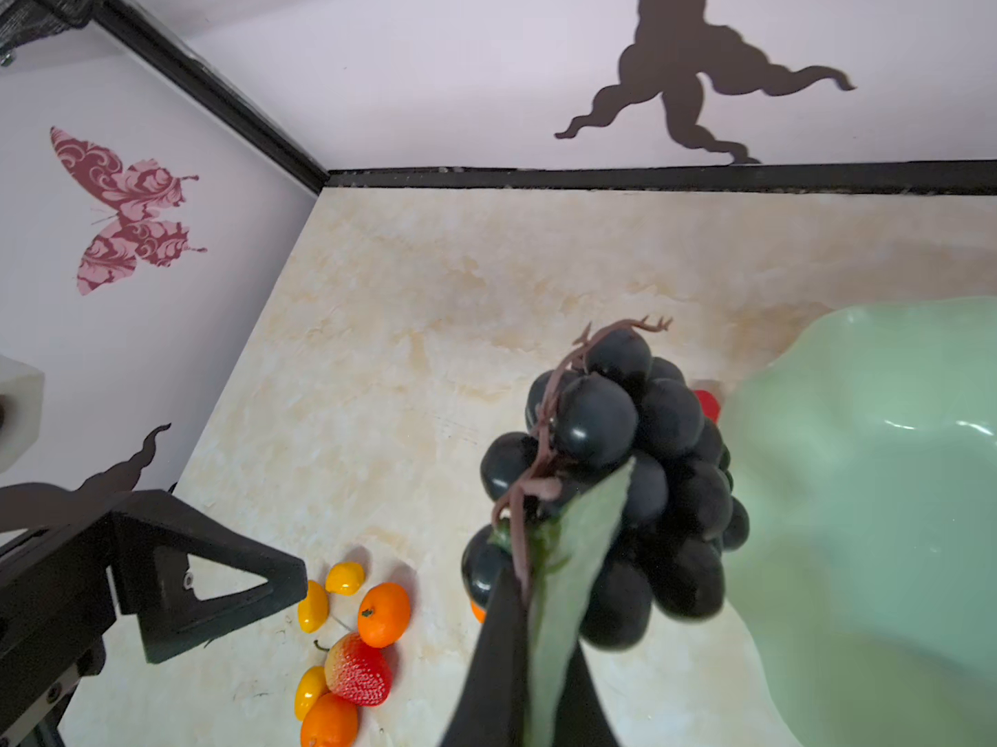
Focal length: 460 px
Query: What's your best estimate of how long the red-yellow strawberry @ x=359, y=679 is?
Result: 6 cm
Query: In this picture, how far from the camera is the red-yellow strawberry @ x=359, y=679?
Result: 36 cm
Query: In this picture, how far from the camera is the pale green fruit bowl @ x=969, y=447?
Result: 27 cm
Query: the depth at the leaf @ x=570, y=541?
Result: 8 cm
